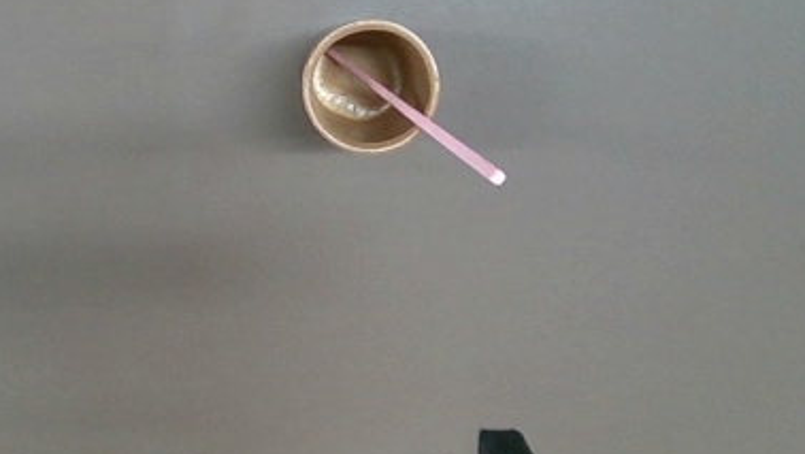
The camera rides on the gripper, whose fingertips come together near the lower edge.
Query: how far r the fingers from the cup at 348,109
In cm, please.
Result: ~44.5 cm
